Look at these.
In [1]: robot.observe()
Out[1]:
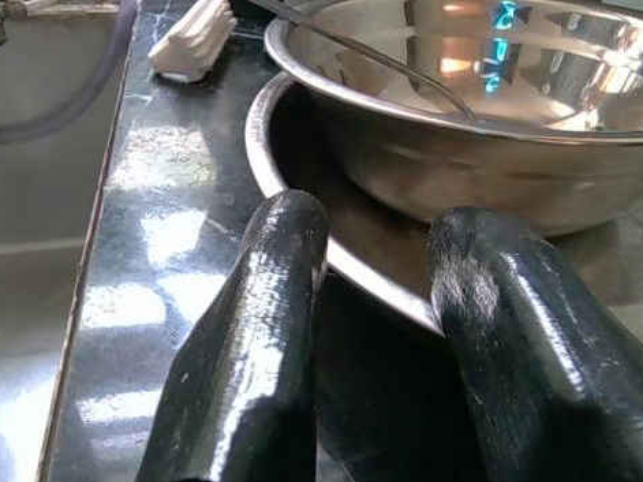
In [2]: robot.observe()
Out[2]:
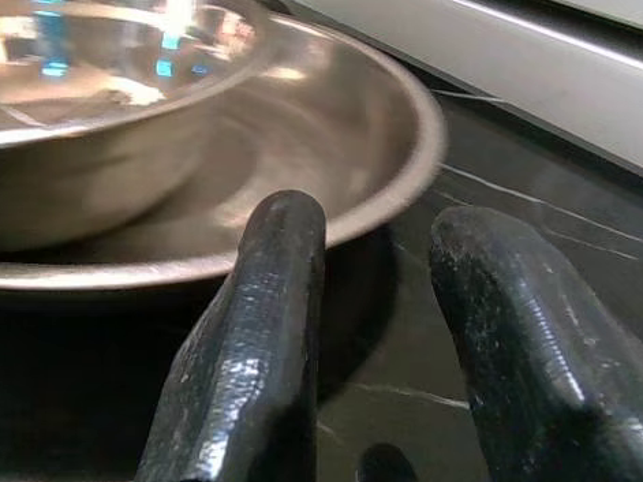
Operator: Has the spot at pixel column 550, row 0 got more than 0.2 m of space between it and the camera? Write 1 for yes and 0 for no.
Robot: 1
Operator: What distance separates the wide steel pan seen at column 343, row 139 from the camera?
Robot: around 0.20 m
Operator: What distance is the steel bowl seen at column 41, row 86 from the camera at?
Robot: around 0.19 m
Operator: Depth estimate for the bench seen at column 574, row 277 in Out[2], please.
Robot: around 0.07 m
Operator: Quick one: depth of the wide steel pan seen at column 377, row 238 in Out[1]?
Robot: around 0.18 m
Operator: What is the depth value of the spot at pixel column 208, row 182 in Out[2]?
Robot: around 0.18 m
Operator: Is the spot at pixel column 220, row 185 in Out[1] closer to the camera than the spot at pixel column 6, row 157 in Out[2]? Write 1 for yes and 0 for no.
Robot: 0
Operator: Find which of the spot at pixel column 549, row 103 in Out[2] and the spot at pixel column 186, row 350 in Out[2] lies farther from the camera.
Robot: the spot at pixel column 549, row 103 in Out[2]
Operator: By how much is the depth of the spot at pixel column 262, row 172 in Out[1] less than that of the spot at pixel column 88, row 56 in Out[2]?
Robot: 0.05 m
